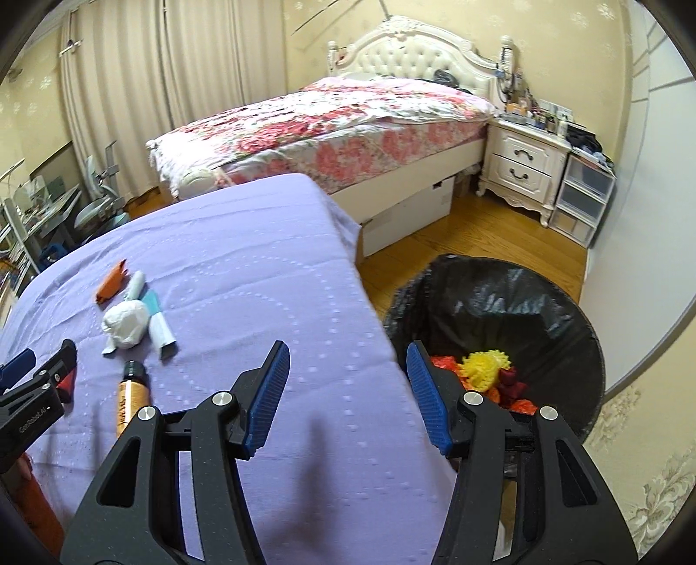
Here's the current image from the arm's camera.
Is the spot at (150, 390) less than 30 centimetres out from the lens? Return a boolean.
True
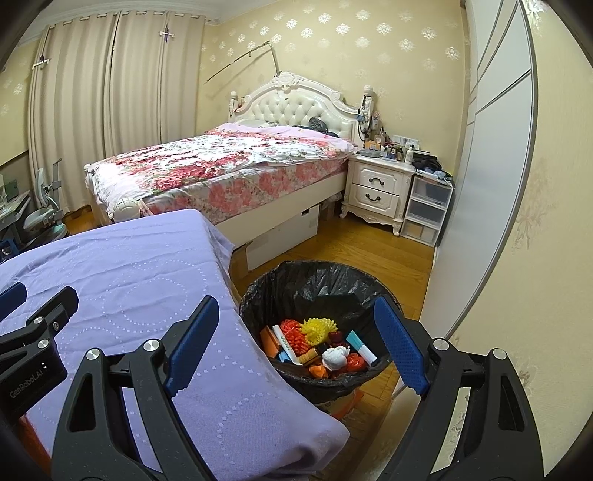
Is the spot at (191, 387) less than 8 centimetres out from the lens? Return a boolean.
False
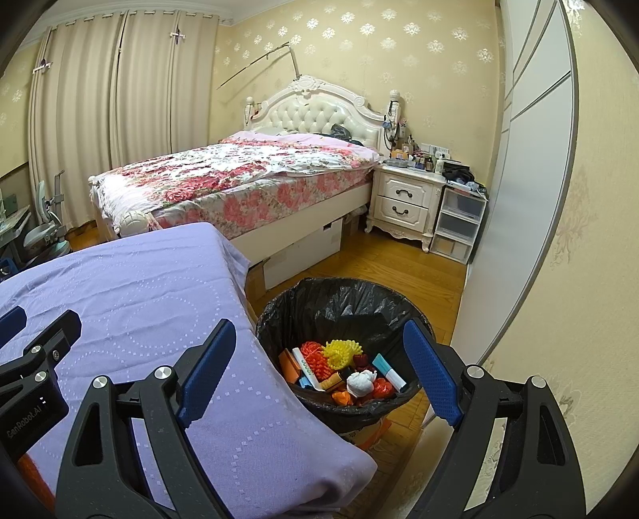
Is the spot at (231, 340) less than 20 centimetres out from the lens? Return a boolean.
True
